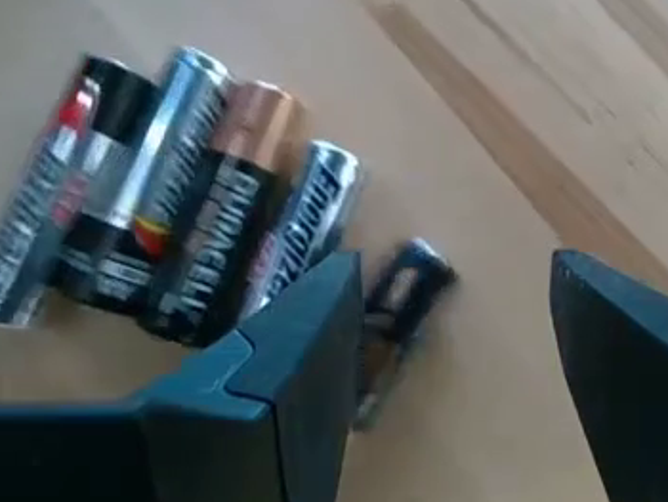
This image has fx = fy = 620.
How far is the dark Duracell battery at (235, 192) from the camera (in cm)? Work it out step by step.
Real span ≈ 4.8 cm
Opposite edges: (177, 341), (277, 89)
Apparent span = √((277 − 177)² + (341 − 89)²) = 271 px
Distance from the camera = focal length × real span ÷ apparent span = 620 × 4.8 ÷ 271 = 11.0 cm
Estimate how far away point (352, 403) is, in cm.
9.9
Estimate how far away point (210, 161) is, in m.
0.112
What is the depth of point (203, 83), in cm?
11.3
